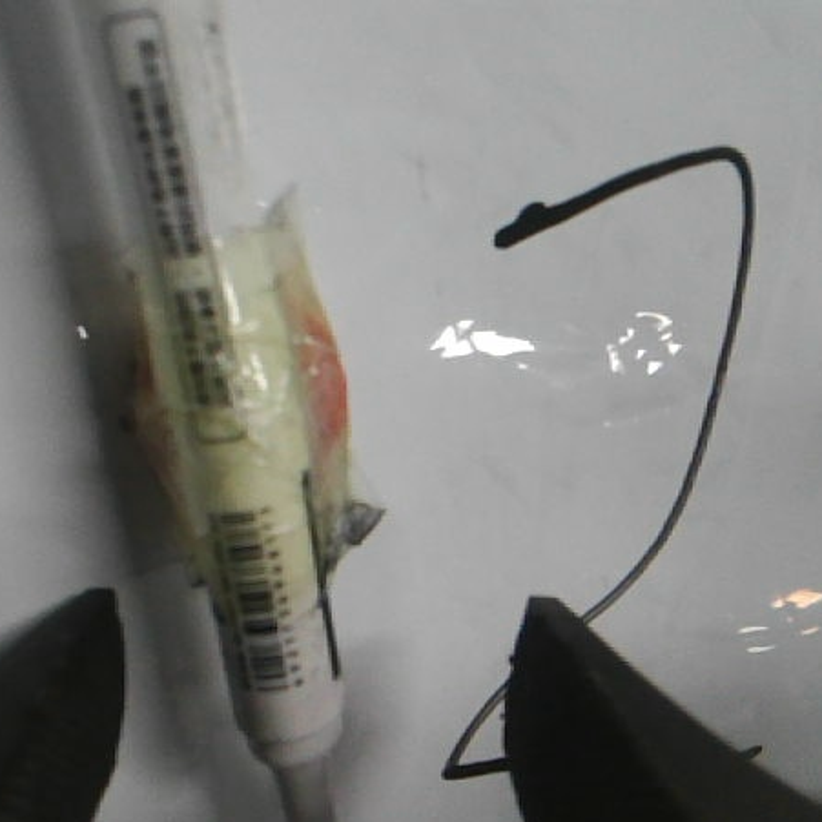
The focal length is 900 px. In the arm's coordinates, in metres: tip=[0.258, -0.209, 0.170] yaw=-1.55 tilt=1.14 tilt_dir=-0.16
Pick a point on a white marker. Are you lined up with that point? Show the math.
White marker: at (223, 421)
Spot straight below the gripper: (320, 656)
Error right in the image ≈ -0.023 m
Error up in the image ≈ 0.011 m
Image right, in the arm's axes = (cos(yaw), sin(yaw)) = (cos(-1.55), sin(-1.55)) = (0.021, -1.000)
Image up, in the arm's axes = (-sin(yaw), cos(yaw)) = (1.000, 0.021)
Move = error right · image right + error up · image up = -0.023 · (0.021, -1.000) + 0.011 · (1.000, 0.021) = (0.011, 0.023) m
New position = tip + move = (0.258, -0.209) + (0.011, 0.023) = (0.269, -0.186) m
Length of the move = √(0.011² + 0.023²) = 0.025 m
Lined up (within 0.02 m)? 0.025 ≥ 0.02, so no
